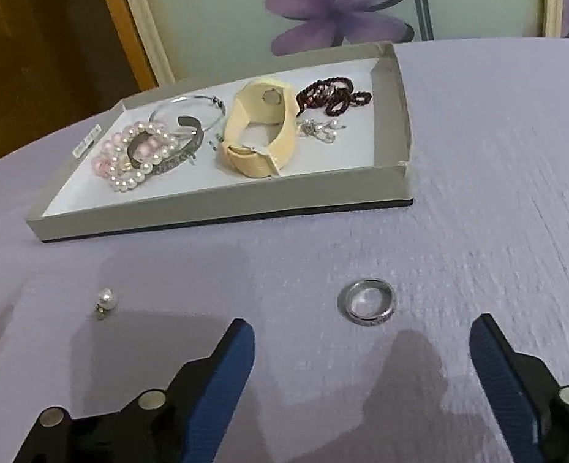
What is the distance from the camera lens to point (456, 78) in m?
0.275

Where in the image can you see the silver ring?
[367,302]

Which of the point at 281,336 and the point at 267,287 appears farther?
the point at 267,287

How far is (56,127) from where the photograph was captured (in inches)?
59.46

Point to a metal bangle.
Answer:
(187, 115)

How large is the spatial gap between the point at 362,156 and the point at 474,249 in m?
0.099

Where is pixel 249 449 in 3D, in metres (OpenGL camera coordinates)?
(-0.017, -0.082, -0.127)

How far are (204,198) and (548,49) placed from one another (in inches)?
14.43

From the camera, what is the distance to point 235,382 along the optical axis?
0.334 ft

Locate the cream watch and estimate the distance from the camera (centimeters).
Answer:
(257, 133), 28.5 centimeters

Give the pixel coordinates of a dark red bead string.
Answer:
(334, 97)

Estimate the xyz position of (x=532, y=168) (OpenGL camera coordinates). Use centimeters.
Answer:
(14.1, 3.7, -18.1)

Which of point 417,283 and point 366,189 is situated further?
point 366,189

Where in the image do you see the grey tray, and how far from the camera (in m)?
(217,210), 0.212 m

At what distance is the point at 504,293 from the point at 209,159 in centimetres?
22.0

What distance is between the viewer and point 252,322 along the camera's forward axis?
0.168m

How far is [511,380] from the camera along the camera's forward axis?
0.073m

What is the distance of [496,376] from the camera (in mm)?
84

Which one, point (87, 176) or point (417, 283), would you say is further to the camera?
point (87, 176)

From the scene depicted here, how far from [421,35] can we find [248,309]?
2.234 feet

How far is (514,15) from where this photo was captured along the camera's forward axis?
0.553 metres

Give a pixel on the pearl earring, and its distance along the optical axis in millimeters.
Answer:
(107, 299), 197 millimeters

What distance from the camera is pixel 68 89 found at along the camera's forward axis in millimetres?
1592
